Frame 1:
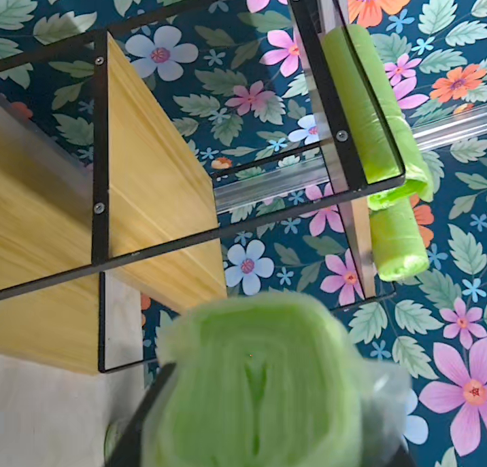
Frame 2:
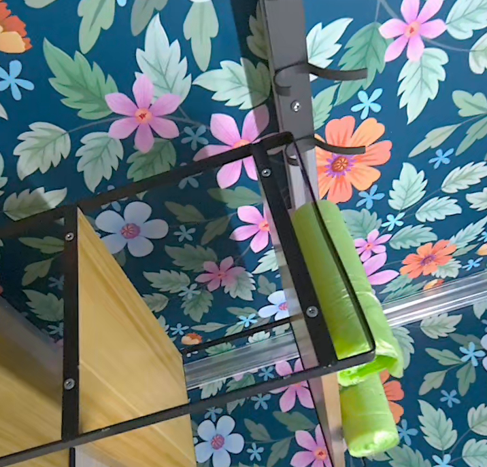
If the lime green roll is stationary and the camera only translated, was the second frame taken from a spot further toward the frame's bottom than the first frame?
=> no
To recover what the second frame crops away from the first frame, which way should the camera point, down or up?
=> down
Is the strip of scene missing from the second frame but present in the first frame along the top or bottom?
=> bottom
